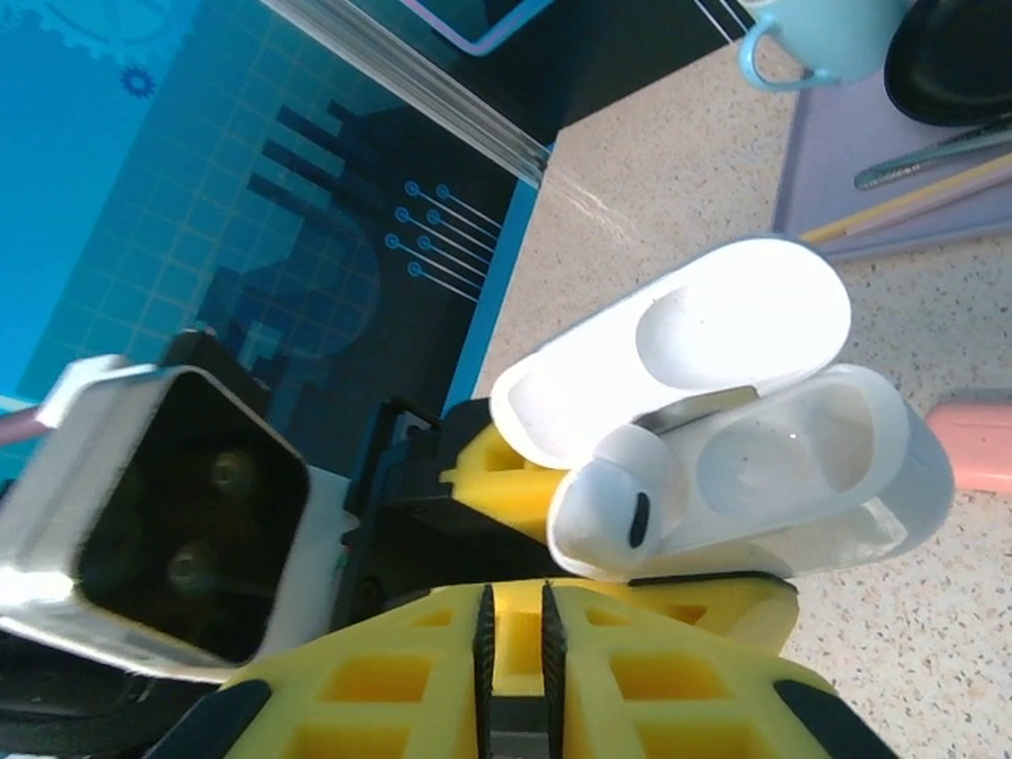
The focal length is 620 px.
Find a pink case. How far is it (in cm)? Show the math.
Position in the image: (974, 430)
Edges: (969, 402), (969, 489)
Apparent size = 489 - 402 = 87 px
Real size: about 4.2 cm
Depth = focal length * real size / apparent size = 620 * 4.2 / 87 = 29.9 cm
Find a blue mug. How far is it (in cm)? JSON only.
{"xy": [838, 38], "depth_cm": 41.2}
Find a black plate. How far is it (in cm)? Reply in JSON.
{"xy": [951, 54], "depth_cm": 38.1}
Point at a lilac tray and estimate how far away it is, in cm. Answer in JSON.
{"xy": [848, 127], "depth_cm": 43.5}
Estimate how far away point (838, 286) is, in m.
0.076
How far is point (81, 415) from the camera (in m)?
0.101
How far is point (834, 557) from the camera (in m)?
0.089
